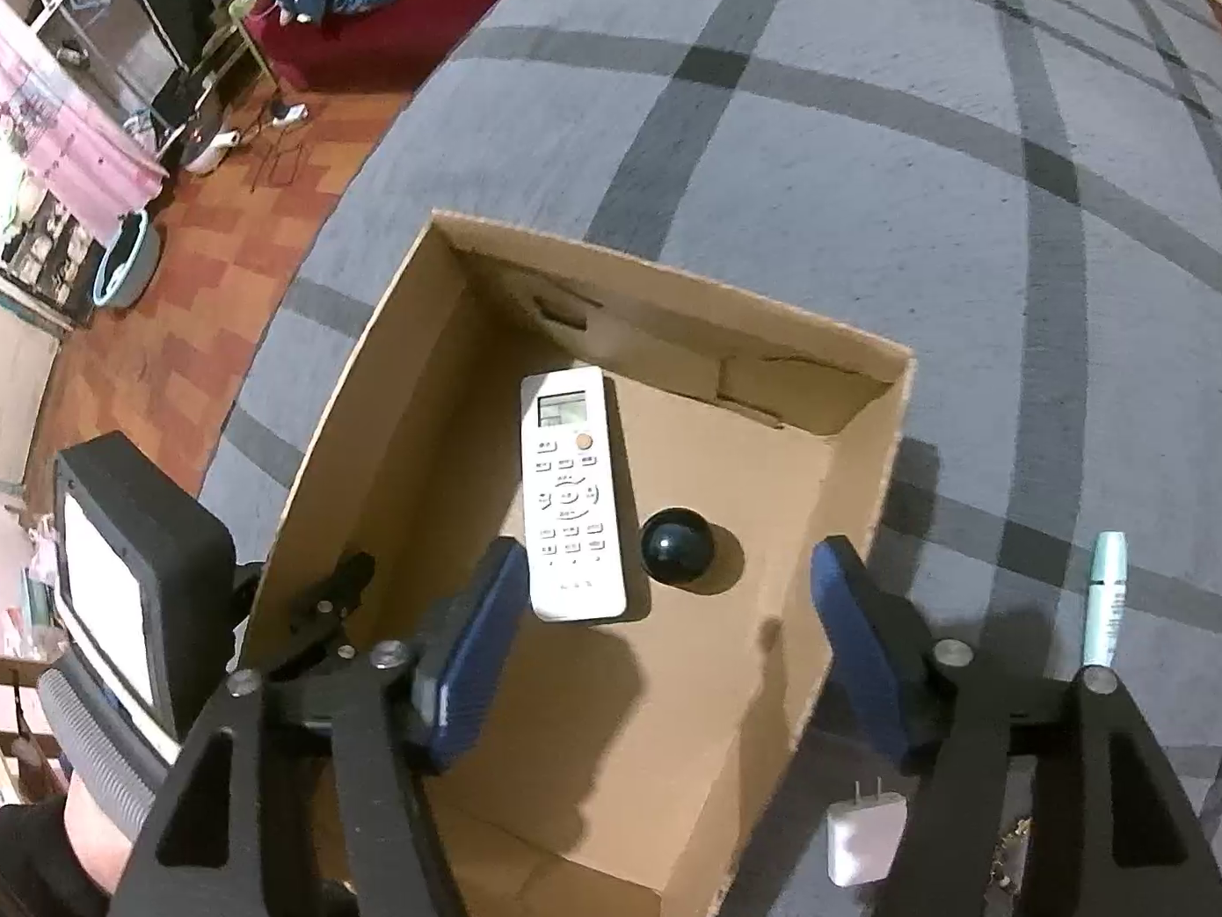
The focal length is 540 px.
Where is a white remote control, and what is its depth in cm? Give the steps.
Location: (574, 490)
Endpoints: (523, 500), (613, 490)
Span in pixels = sqrt((613 - 523)^2 + (500 - 490)^2) = 91 px
Actual span: about 4.7 cm
Distance from the camera = focal length * actual span / span in pixels = 540 * 4.7 / 91 = 27.9 cm
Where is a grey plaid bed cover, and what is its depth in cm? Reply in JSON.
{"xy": [992, 147], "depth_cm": 34.6}
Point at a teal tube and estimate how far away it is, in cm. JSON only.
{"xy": [1108, 595], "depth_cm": 23.0}
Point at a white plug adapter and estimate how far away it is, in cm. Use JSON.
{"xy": [864, 833], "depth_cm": 20.6}
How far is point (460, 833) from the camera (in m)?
0.209
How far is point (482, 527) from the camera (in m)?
0.284
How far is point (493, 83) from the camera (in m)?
0.400
